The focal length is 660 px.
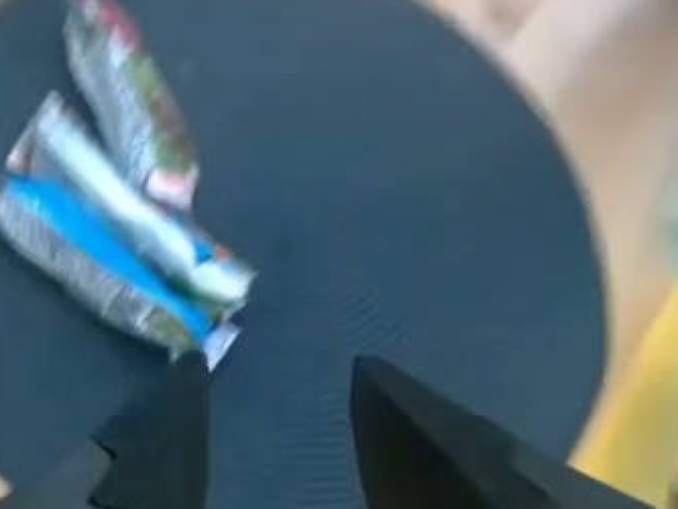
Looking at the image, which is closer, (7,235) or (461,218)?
(7,235)

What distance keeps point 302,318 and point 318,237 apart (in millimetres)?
48

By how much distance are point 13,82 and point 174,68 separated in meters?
0.087

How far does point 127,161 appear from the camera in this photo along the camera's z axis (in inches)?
11.97

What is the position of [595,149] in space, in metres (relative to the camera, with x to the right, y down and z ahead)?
(0.163, -0.067, 0.471)

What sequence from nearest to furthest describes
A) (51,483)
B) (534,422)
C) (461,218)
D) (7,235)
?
(51,483)
(7,235)
(534,422)
(461,218)

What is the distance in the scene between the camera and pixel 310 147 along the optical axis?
0.375 metres

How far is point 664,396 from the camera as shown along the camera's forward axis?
352 mm

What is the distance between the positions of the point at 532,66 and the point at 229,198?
251 millimetres

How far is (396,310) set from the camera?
1.165 ft

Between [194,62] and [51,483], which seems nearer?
[51,483]

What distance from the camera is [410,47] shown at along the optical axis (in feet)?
1.434

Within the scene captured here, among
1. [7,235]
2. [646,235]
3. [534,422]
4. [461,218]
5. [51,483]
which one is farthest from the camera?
[646,235]

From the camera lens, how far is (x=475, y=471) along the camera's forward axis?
69mm

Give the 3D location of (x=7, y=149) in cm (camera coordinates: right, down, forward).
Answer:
(-16.1, -5.2, 29.9)

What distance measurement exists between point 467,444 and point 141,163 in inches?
10.23

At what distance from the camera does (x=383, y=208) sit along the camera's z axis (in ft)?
1.240

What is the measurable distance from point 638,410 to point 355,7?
0.932 feet

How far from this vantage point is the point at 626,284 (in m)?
0.432

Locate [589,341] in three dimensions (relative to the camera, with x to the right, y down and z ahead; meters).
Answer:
(0.137, 0.049, 0.398)

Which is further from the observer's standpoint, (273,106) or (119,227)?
(273,106)

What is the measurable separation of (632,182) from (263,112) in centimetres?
25.2

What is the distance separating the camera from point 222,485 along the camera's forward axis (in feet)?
0.919
